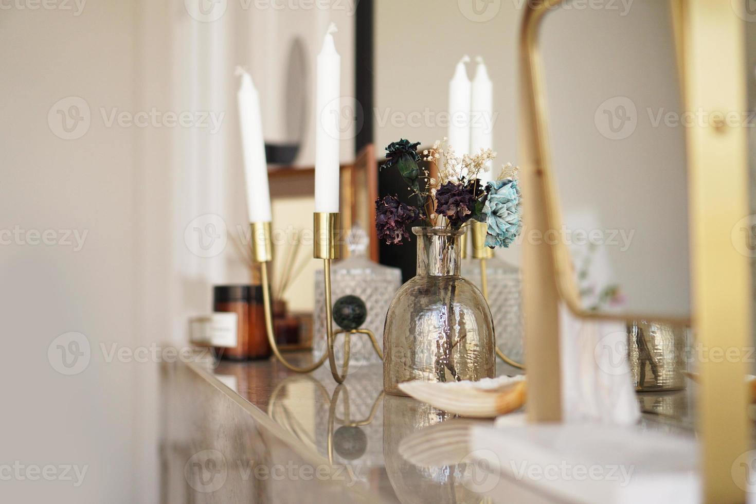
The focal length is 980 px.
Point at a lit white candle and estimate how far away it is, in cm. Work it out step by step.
Pixel: (327, 127)
Edges: (326, 212), (332, 22)
Size in pixels = √((332 − 326)² + (212 − 22)²) = 190 px
Actual size ≈ 17.7 cm
Distance = focal length × actual size / size in pixels = 980 × 17.7 / 190 = 91.3 cm
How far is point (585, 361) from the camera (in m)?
0.621
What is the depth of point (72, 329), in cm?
161.1
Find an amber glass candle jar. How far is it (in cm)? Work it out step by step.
Pixel: (242, 311)
Edges: (231, 285), (239, 360)
Size in pixels = √((239 − 231)² + (360 − 285)²) = 75 px
Actual size ≈ 9.2 cm
Distance = focal length × actual size / size in pixels = 980 × 9.2 / 75 = 120.2 cm
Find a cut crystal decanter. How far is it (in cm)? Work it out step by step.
Pixel: (363, 288)
Edges: (349, 368), (366, 233)
Size in pixels = √((366 − 349)² + (368 − 233)²) = 136 px
Actual size ≈ 15.7 cm
Distance = focal length × actual size / size in pixels = 980 × 15.7 / 136 = 113.1 cm
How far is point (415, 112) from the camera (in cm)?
127.0
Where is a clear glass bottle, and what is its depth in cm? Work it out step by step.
Pixel: (437, 320)
Edges: (433, 380), (444, 227)
Size in pixels = √((444 − 433)² + (380 − 227)²) = 153 px
Actual size ≈ 12.7 cm
Distance = focal length × actual size / size in pixels = 980 × 12.7 / 153 = 81.3 cm
